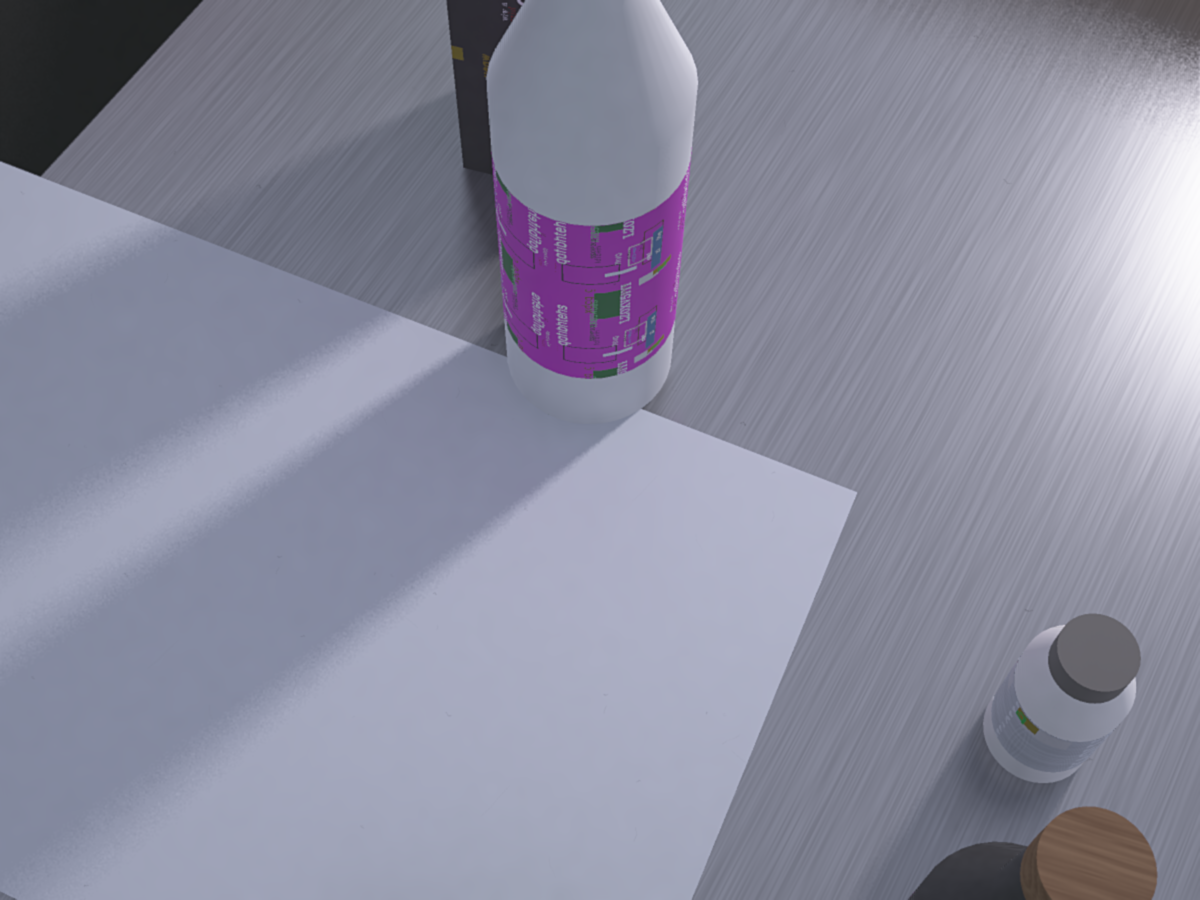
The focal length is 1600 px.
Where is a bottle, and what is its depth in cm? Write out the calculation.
Pixel: (1063, 698)
Endpoints: (1019, 657), (1108, 735)
Size in pixels = sqrt((1108 - 1019)**2 + (735 - 657)**2) = 118 px
Real size ~ 4.2 cm
Distance from the camera = focal length * real size / size in pixels = 1600 * 4.2 / 118 = 56.9 cm
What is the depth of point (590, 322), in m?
0.647
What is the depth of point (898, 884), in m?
0.627
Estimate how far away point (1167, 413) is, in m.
0.729
